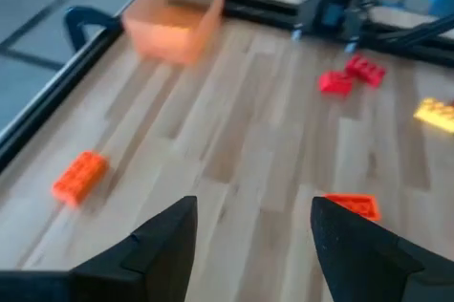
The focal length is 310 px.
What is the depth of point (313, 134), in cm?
45.8
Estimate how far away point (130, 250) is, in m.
0.067
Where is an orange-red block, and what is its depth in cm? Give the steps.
Pixel: (86, 171)
Endpoints: (60, 200), (100, 156)
Span in pixels = sqrt((100 - 60)^2 + (200 - 156)^2) = 59 px
True span ≈ 6.8 cm
Depth = focal length * true span / span in pixels = 310 * 6.8 / 59 = 35.7 cm
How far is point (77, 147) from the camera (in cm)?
41.2
